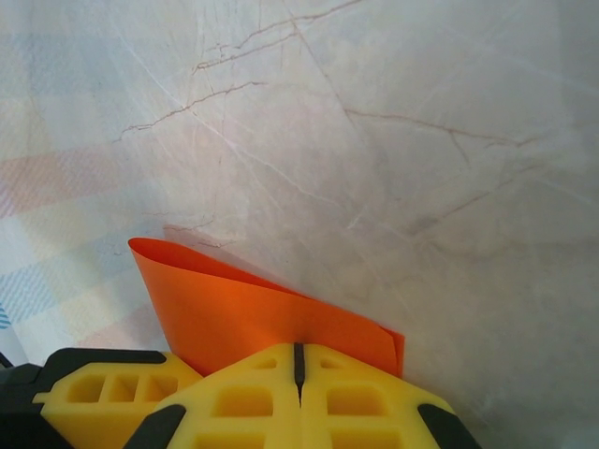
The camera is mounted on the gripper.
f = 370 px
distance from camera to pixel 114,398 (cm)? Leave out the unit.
12.0
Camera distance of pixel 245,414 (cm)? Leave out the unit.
7.3
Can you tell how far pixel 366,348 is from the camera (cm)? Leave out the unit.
7.8
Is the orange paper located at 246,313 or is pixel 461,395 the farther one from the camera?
orange paper located at 246,313
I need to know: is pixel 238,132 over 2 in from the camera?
yes
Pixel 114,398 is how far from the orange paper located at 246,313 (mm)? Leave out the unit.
61
